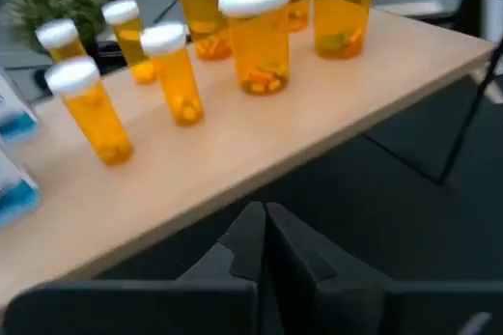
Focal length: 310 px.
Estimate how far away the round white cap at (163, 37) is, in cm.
17.9
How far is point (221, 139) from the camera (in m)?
0.204
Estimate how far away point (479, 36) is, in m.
0.450
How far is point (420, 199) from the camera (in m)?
0.315
